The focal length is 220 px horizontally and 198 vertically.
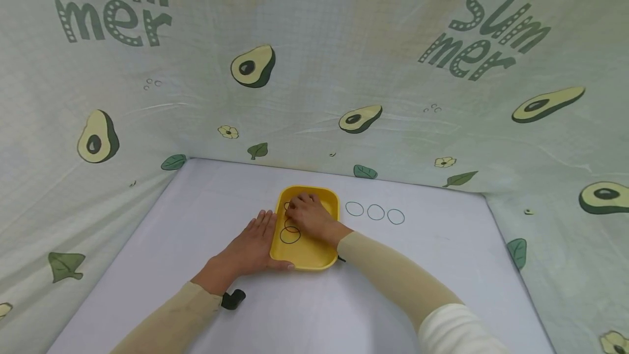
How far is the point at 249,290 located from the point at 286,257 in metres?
0.11

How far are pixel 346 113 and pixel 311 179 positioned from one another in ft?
0.97

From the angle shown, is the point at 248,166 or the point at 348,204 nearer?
the point at 348,204

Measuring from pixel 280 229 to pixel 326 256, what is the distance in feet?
0.47

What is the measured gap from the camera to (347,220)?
645 millimetres

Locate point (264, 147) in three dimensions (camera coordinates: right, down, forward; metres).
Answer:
(-0.148, -0.097, 0.672)

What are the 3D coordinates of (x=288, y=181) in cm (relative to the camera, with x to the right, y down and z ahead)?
(-8.4, 1.4, 74.4)

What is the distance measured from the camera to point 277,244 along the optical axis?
56.8 cm

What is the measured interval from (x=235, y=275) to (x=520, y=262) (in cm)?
67.4

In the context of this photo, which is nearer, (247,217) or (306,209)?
(306,209)

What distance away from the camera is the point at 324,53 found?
426 mm

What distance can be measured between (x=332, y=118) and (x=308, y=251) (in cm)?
37.4

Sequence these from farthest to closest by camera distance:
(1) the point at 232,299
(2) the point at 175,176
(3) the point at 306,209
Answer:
1. (2) the point at 175,176
2. (3) the point at 306,209
3. (1) the point at 232,299

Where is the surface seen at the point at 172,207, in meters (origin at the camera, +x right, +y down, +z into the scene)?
(-0.398, 0.094, 0.636)

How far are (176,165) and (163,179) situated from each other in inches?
2.42

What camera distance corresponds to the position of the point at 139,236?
0.57 m

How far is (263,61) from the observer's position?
0.46m

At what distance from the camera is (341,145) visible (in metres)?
0.64

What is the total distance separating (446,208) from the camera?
685mm

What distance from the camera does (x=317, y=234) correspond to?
0.52 m

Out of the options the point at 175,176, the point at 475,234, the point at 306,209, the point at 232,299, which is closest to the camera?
the point at 232,299

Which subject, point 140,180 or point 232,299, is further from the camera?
point 140,180

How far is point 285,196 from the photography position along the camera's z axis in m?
0.63
